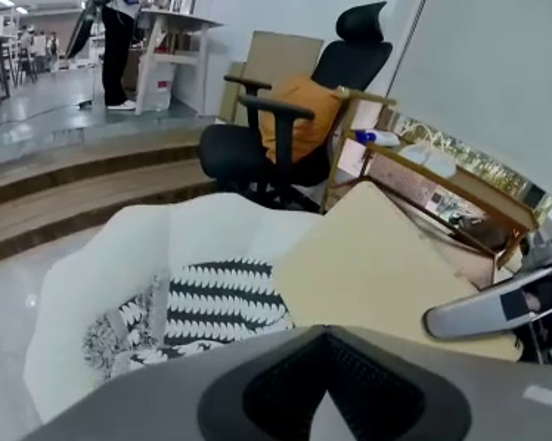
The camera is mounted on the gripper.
Could you estimate how far the spot at pixel 279,111 is from the camera? (Unit: m) Leave out the unit.
0.634
Could you tell me how far apart the spot at pixel 279,111 and the spot at pixel 523,288 really are? (Unit: m) Leave out the unit.
0.681
In terms of distance to the camera, which is greater: the spot at pixel 416,291 or the spot at pixel 238,44?
spot at pixel 238,44
I'd like the distance from the camera to the spot at pixel 152,93. (Unit: m) Leave out the unit.
1.634
So which is further, the spot at pixel 523,288 or the spot at pixel 383,204?
spot at pixel 383,204
please estimate depth for the spot at pixel 207,220
(Unit: m) Leave out the unit.
0.598
Roughly how far is the spot at pixel 238,44 from the spot at pixel 207,220 in the actual scene? (Unit: m) Leave out the unit.
1.667
